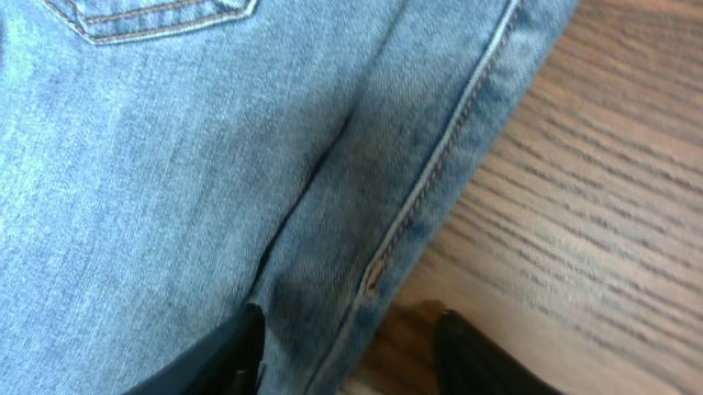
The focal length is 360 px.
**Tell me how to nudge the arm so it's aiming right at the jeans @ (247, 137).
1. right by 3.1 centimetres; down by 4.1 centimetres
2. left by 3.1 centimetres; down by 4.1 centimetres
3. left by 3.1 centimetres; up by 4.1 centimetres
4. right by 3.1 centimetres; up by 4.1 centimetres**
3

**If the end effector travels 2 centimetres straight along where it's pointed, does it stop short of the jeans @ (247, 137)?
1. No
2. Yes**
2

